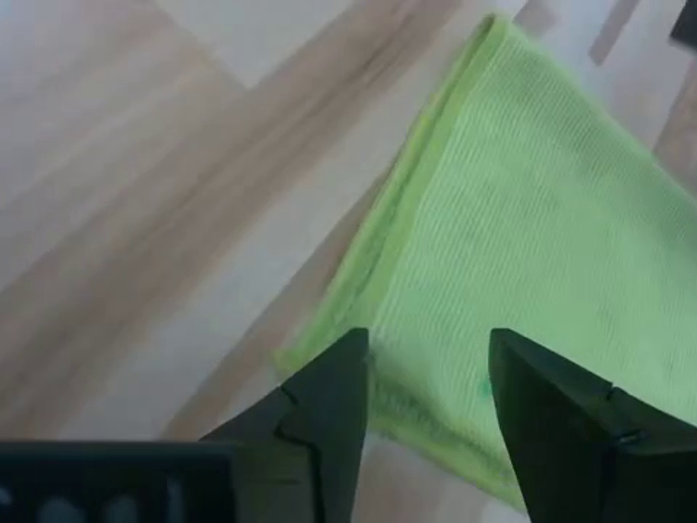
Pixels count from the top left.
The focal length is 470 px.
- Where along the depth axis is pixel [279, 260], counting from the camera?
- 12.4 centimeters
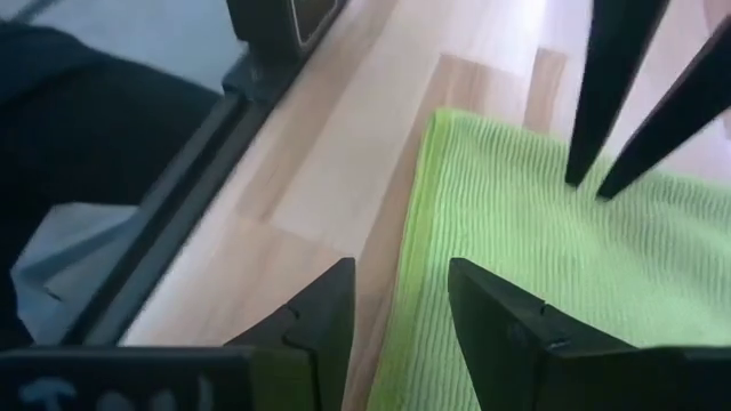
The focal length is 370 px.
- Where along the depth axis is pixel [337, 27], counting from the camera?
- 17.6 centimeters
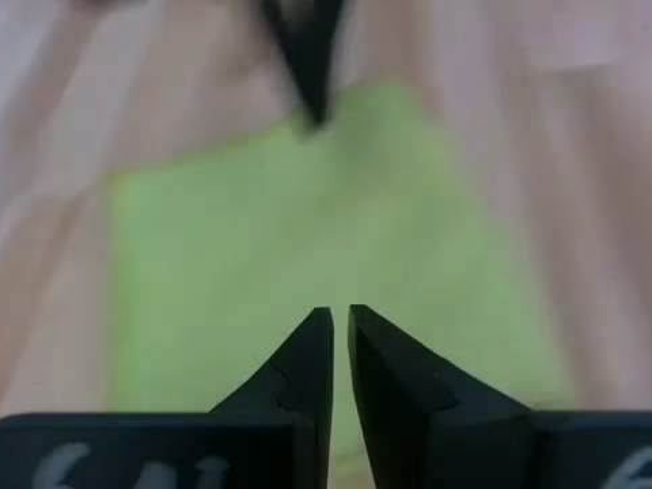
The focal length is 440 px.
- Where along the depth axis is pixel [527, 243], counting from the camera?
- 17.9 centimeters
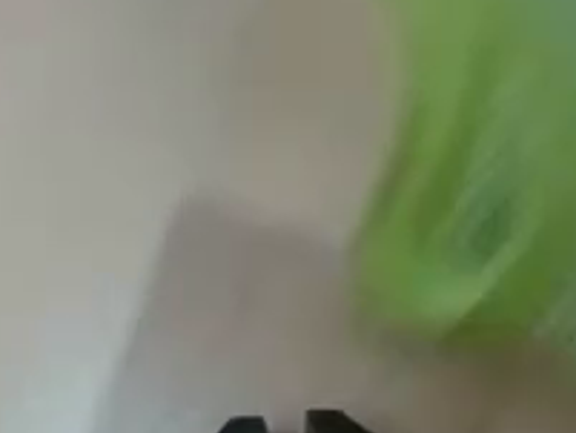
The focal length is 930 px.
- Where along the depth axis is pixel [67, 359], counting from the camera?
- 11.5 centimeters
